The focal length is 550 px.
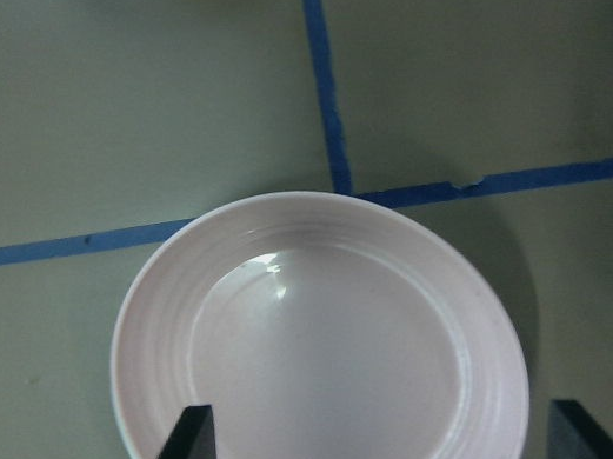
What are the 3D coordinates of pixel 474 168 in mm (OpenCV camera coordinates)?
(86, -31, 275)

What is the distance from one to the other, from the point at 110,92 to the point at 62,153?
4.3 centimetres

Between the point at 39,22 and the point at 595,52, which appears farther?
the point at 39,22

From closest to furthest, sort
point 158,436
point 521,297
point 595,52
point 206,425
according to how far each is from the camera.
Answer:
point 206,425
point 595,52
point 521,297
point 158,436

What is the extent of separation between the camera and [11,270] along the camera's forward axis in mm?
320

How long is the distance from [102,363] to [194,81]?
0.549ft

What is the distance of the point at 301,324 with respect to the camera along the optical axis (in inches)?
11.48

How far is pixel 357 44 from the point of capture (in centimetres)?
27.2

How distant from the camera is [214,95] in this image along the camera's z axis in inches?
11.29

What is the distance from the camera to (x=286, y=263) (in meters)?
0.28

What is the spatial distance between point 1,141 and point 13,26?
0.201 feet

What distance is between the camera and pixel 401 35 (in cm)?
26.8

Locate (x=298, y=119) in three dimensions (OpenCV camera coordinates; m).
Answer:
(-0.004, -0.057, 0.283)

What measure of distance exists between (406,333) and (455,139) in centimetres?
10.3

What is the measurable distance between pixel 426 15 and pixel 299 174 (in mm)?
101

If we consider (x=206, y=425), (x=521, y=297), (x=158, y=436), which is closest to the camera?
(x=206, y=425)

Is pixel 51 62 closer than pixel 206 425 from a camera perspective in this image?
No

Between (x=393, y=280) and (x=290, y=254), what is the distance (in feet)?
0.18

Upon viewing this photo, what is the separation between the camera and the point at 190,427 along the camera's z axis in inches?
5.03

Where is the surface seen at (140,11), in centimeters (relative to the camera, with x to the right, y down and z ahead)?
(-8.4, -11.1, 28.4)

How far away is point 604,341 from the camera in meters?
0.28

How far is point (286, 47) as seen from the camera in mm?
277

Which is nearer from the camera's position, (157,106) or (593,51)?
(593,51)
